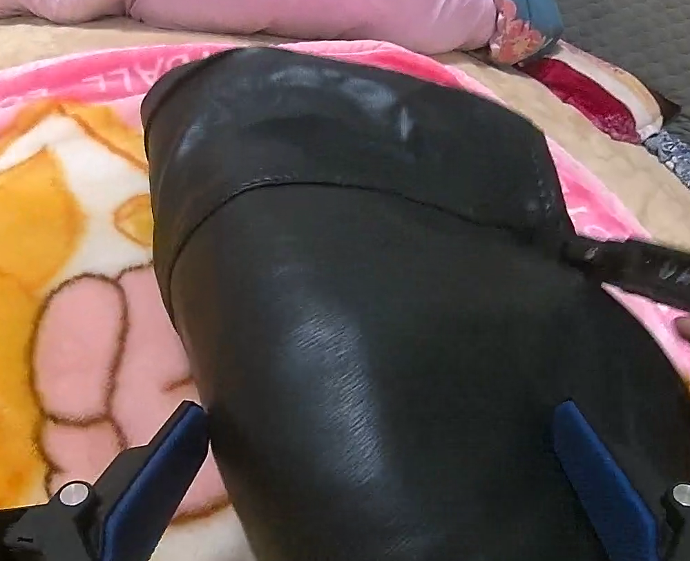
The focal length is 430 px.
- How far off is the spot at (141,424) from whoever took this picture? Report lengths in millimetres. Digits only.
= 161
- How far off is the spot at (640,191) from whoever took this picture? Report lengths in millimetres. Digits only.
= 515
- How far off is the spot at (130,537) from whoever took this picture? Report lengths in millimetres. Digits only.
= 65
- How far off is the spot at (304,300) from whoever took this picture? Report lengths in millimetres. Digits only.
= 111
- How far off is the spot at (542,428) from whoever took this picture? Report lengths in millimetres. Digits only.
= 105
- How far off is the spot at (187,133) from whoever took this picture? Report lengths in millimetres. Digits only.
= 170
